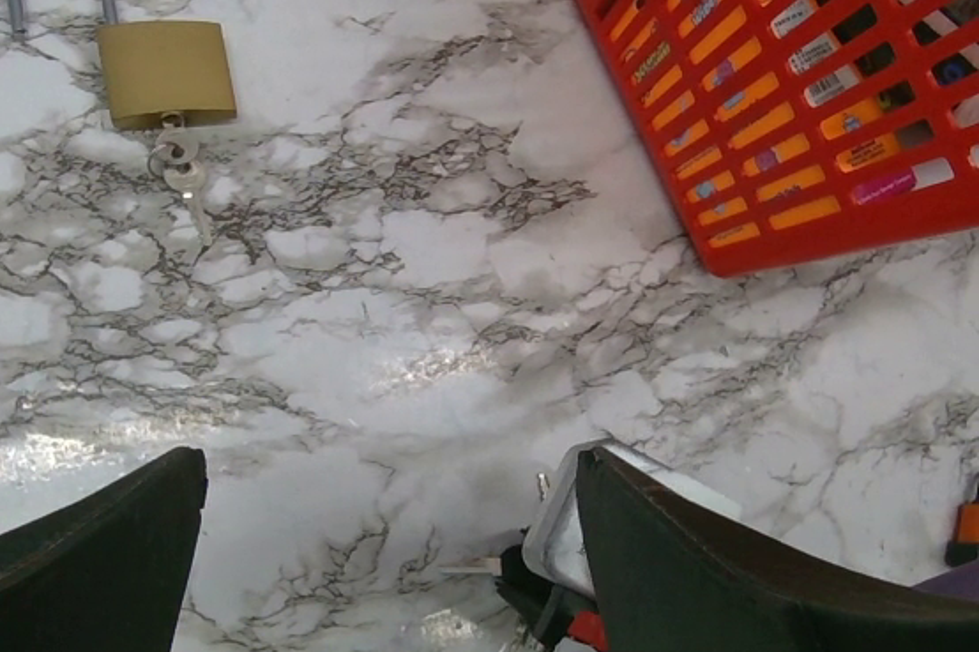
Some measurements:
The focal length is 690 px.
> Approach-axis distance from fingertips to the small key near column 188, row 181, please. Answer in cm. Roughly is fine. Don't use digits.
twenty centimetres
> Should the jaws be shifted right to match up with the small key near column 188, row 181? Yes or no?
no
